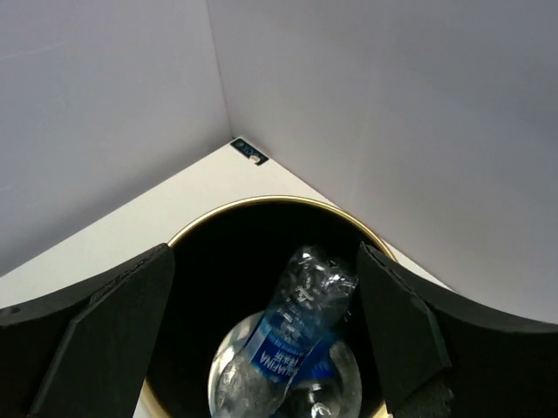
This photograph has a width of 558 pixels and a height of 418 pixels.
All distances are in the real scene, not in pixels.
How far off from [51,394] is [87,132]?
65.5cm

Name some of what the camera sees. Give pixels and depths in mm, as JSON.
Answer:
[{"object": "blue-labelled bottle", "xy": [301, 326], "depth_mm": 359}]

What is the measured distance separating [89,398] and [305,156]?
0.62 metres

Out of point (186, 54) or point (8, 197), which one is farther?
point (186, 54)

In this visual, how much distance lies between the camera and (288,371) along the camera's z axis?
0.36 metres

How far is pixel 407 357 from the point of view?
9.0 centimetres

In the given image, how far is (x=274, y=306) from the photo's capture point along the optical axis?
0.37 m

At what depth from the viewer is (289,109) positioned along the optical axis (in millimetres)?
636

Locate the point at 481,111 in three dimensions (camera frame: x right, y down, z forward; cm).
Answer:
(22.5, -11.4, 37.6)

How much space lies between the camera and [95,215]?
728 millimetres

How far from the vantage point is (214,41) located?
69.4cm

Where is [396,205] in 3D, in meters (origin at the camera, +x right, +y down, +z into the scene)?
(0.192, -0.014, 0.560)

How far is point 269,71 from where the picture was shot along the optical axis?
0.62 m

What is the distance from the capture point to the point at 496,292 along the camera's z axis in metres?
0.50

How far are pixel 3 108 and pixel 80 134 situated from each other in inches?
4.61

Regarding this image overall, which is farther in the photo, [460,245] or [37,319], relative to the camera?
[460,245]

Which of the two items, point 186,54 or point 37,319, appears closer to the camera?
point 37,319

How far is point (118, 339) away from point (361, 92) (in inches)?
18.59
